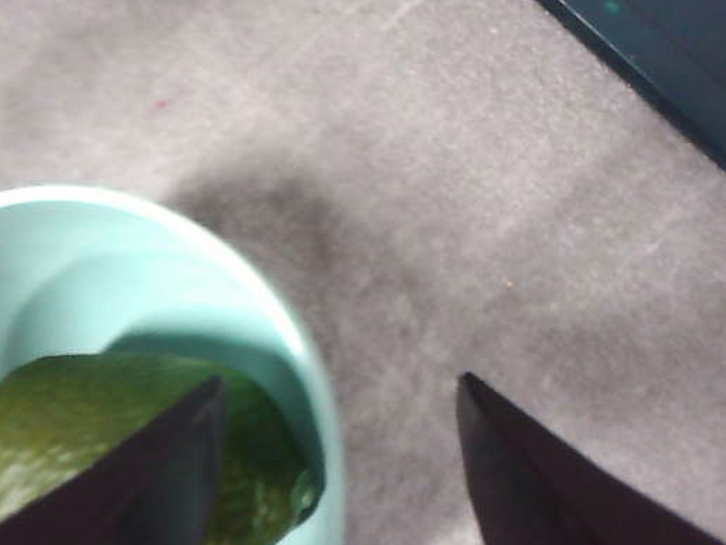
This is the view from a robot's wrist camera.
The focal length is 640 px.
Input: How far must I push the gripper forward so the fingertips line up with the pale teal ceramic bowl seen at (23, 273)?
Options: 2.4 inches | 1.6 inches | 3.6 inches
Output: 1.6 inches
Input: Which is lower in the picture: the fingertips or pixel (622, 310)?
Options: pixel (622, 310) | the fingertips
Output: the fingertips
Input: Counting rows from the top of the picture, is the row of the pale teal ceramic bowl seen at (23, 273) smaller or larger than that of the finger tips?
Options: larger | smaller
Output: smaller
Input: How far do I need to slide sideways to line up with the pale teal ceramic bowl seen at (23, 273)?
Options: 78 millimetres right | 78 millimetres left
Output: 78 millimetres left
